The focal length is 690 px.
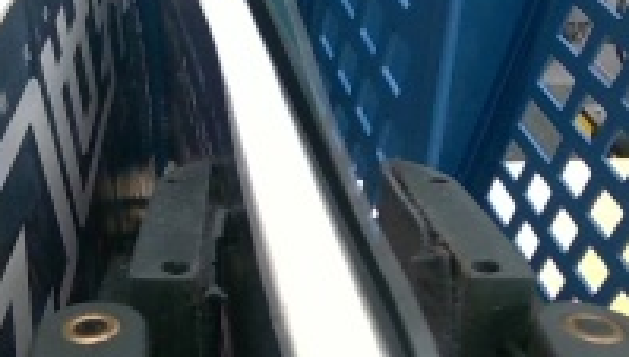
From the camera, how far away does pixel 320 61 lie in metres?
0.211

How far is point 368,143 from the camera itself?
7.00 inches

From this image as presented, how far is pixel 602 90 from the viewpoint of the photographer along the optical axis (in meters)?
0.220

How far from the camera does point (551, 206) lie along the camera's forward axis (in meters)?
0.244

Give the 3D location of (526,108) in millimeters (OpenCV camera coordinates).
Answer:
(75, -25, 256)

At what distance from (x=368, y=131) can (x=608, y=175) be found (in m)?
0.085

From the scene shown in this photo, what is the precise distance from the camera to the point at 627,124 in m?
0.210

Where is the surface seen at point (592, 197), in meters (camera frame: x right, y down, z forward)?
(0.086, 0.006, 0.225)

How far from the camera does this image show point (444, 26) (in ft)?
0.449

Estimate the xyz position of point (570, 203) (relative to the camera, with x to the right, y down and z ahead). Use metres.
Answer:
(0.082, 0.008, 0.235)

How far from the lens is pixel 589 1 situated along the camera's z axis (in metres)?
0.222

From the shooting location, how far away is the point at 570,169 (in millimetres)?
247

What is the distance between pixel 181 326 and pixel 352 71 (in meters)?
0.125

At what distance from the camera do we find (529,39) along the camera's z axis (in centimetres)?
24.8
